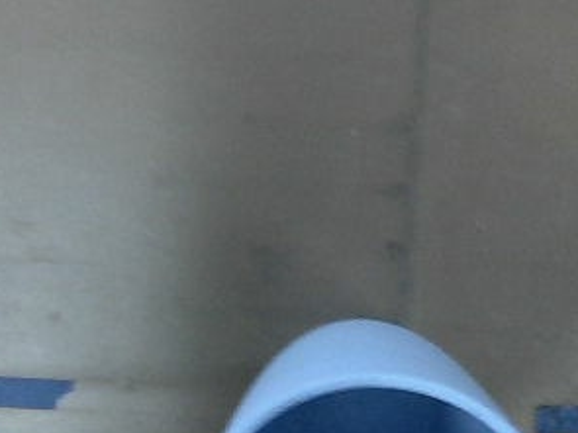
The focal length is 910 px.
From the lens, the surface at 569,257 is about 27.7 cm away.
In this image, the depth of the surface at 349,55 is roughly 27.4 cm.
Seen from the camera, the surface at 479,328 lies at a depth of 28.2 cm.
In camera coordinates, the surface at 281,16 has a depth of 27.4 cm.
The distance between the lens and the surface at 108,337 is 29.0 cm.
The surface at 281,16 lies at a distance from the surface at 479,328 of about 11.4 cm.
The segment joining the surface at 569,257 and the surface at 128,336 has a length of 14.1 cm.
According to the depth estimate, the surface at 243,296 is 28.5 cm from the camera.
